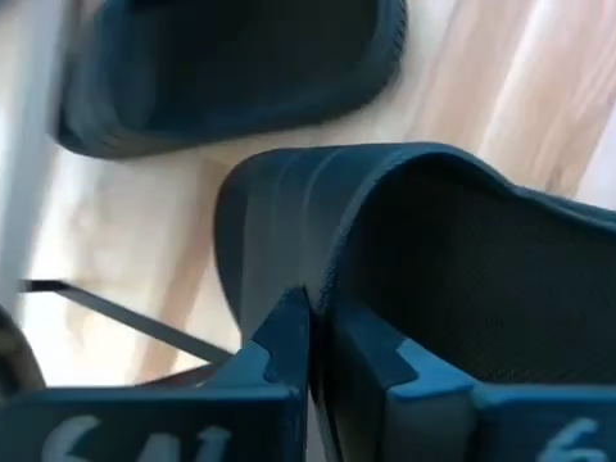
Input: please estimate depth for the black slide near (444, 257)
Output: Approx. 14.0cm.
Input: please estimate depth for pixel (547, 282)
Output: Approx. 12.6cm.
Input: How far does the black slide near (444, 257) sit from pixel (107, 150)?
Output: Approx. 23.7cm.
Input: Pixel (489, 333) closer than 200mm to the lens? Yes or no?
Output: Yes.
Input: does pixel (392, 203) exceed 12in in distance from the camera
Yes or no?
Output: No.
